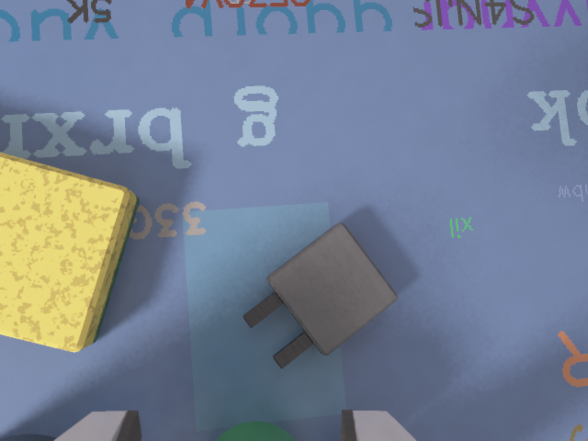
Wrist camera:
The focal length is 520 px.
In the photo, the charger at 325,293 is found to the right of the gripper.
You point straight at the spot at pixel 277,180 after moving 5 mm right and 5 mm up.
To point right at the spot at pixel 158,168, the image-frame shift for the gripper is up.
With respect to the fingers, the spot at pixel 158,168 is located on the left.
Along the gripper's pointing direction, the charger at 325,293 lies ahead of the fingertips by 109 mm.
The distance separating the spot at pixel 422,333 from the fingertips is 149 mm.
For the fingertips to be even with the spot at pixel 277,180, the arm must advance 144 mm.
